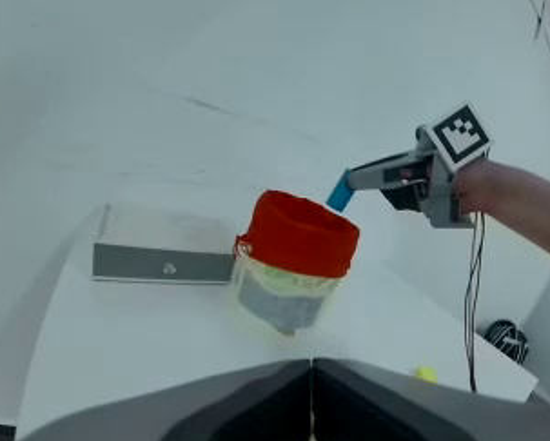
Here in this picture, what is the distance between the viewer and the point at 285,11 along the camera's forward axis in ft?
1.572

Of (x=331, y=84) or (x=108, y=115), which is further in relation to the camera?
(x=331, y=84)

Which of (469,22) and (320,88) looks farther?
(469,22)

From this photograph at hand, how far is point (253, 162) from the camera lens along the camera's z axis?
575 mm

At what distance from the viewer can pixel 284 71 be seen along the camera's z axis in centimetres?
52.7

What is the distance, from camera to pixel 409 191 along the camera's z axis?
342 millimetres

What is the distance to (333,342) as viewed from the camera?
42.7 cm

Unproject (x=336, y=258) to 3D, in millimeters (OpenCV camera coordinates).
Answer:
(92, 57, 398)

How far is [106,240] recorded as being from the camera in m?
0.386

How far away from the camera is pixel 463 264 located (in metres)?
1.114

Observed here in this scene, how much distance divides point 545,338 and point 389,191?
2.587m

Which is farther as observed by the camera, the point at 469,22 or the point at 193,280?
the point at 469,22

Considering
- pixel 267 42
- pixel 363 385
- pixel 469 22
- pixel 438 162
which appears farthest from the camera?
pixel 469 22

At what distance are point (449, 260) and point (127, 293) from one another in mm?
1182

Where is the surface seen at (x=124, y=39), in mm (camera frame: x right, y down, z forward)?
(-263, -309, 398)

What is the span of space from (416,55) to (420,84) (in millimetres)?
83

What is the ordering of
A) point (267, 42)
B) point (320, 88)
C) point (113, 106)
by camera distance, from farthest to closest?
1. point (320, 88)
2. point (267, 42)
3. point (113, 106)

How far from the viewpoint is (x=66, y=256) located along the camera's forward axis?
48.3 centimetres

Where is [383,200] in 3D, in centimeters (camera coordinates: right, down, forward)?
(31.8, -6.1, 76.0)

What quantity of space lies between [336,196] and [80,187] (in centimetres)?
45.3

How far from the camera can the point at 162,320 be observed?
1.199 feet

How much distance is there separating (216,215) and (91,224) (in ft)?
0.816

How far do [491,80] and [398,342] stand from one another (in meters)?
1.010
